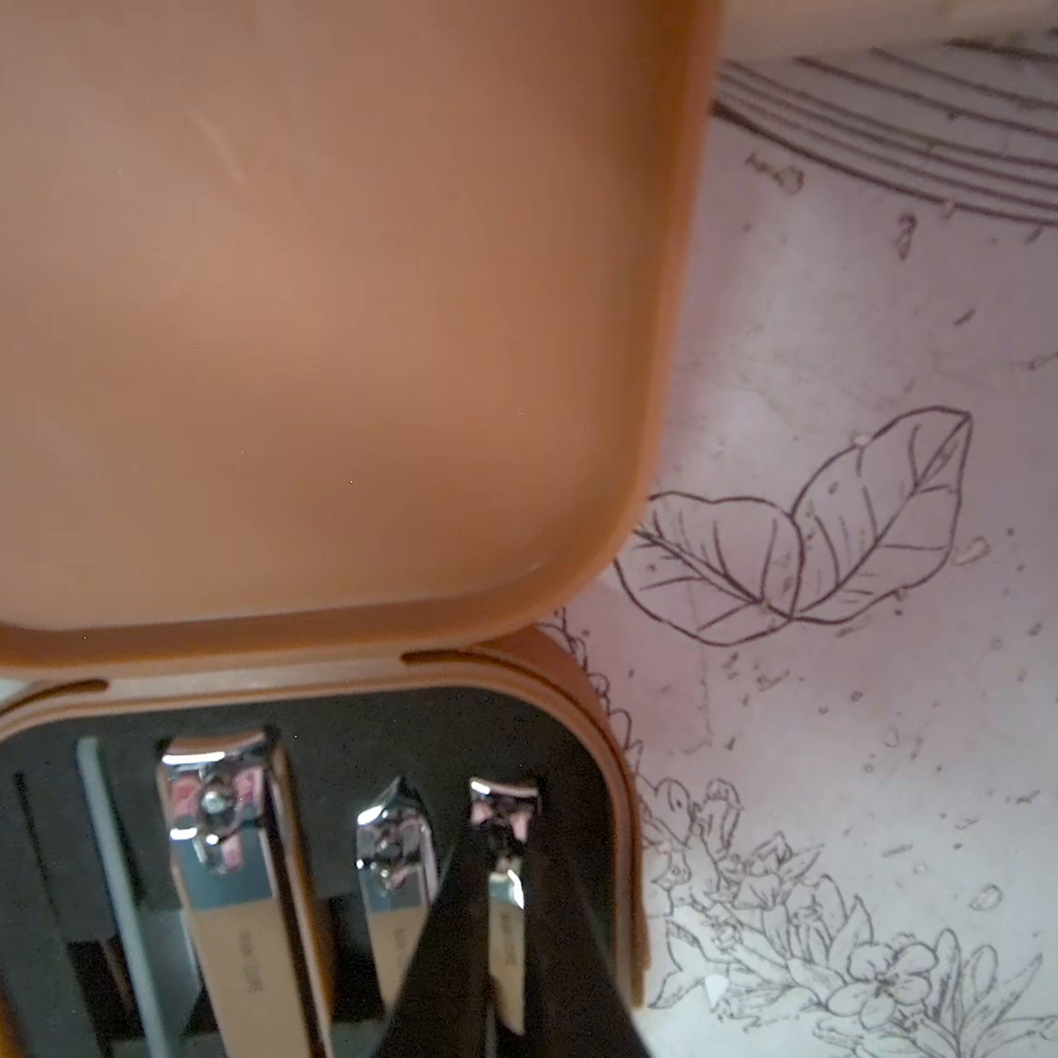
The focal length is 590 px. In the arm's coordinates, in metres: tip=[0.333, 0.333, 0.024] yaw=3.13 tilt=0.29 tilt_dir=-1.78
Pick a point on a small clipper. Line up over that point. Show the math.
Small clipper: at (501, 815)
Spot straight below the gripper: (510, 855)
Offset right in the image ≈ -0.002 m
Offset up in the image ≈ 0.009 m
Image right, in the arm's axes = (cos(yaw), sin(yaw)) = (cos(3.13), sin(3.13)) = (-1.000, 0.012)
Image up, in the arm's axes = (-sin(yaw), cos(yaw)) = (-0.012, -1.000)
Move = offset right × image right + offset up × image up = -0.002 × (-1.000, 0.012) + 0.009 × (-0.012, -1.000) = (0.002, -0.009) m
Target = tip + move = (0.333, 0.333) + (0.002, -0.009) = (0.335, 0.324) m
Distance to move = √(0.002² + (-0.009)²) = 0.009 m
Already lined up (within 0.02 m)? 0.009 < 0.02, so yes
